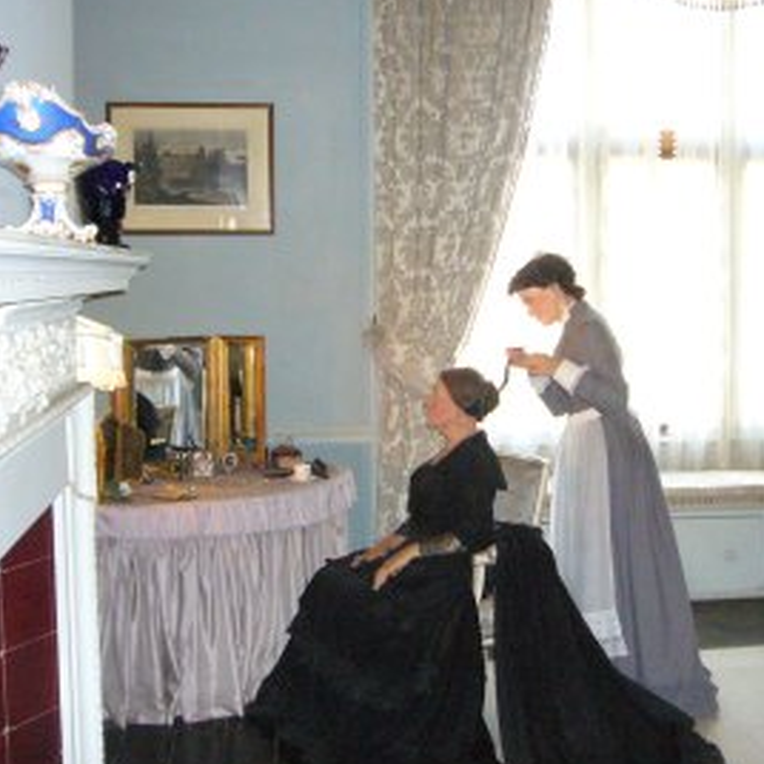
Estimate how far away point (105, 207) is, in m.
2.906
